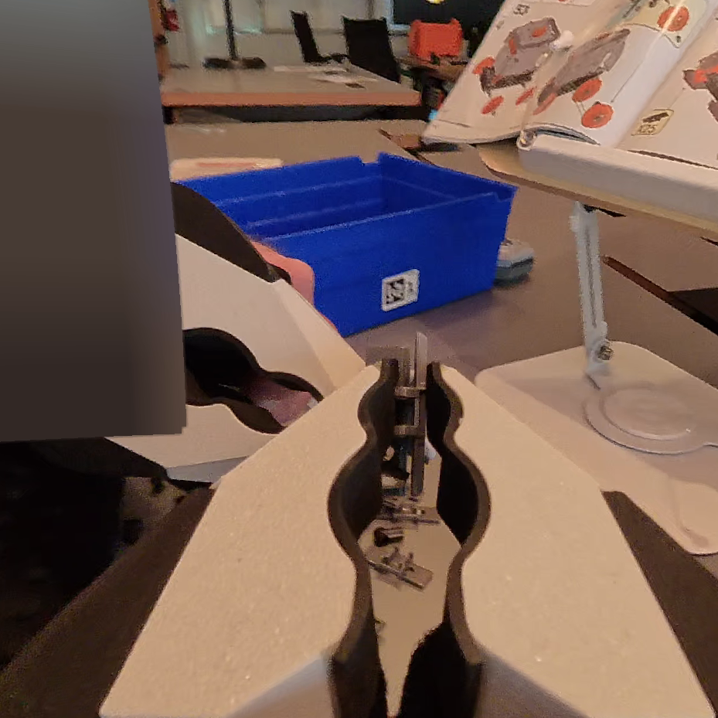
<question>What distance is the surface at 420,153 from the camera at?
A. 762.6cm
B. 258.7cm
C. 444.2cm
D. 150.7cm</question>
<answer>D. 150.7cm</answer>
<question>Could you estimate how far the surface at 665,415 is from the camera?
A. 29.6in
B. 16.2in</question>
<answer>B. 16.2in</answer>
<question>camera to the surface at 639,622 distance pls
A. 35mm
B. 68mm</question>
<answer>B. 68mm</answer>
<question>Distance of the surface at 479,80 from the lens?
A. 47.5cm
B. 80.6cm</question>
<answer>A. 47.5cm</answer>
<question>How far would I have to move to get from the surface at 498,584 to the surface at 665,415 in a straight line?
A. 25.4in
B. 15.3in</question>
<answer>B. 15.3in</answer>
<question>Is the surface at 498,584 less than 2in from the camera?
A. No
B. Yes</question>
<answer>A. No</answer>
